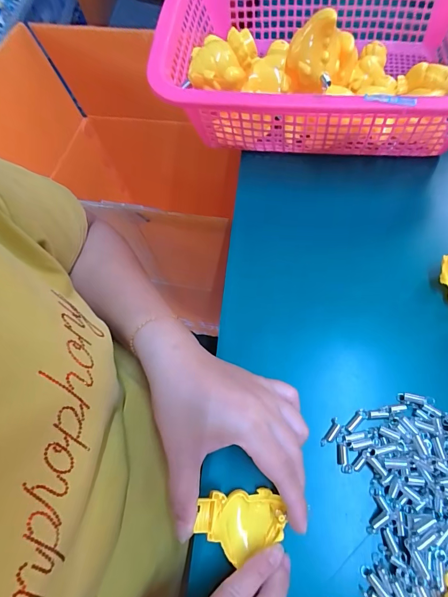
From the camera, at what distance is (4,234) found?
234 millimetres

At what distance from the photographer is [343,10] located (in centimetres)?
44.3

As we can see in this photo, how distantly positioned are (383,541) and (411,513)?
0.096 ft

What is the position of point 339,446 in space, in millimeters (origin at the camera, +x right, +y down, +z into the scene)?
(96, 122, 257)

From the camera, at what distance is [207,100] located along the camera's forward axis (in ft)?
1.04

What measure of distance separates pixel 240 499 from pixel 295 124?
13.48 inches

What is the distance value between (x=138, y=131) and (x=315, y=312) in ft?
2.05

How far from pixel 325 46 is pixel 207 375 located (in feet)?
1.04

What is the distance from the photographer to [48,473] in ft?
0.65

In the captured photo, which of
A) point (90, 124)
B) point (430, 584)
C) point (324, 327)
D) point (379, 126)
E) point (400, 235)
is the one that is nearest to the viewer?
point (430, 584)

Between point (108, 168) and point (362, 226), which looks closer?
point (362, 226)

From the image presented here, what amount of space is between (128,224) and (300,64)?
0.974ft

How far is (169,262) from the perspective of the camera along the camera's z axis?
569mm

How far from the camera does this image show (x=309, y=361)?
0.57 metres

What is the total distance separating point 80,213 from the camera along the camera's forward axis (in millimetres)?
350

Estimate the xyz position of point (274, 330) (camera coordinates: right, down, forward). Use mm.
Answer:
(94, 59, 579)

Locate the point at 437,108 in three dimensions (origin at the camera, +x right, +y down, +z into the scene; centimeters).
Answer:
(18.7, -16.4, 28.3)

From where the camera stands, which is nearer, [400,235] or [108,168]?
[400,235]

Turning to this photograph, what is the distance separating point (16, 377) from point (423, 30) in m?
0.60

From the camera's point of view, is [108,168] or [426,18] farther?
[108,168]

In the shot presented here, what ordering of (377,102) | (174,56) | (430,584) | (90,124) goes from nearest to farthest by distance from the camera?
(430,584), (377,102), (174,56), (90,124)

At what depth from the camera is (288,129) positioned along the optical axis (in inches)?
13.67

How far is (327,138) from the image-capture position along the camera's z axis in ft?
1.15
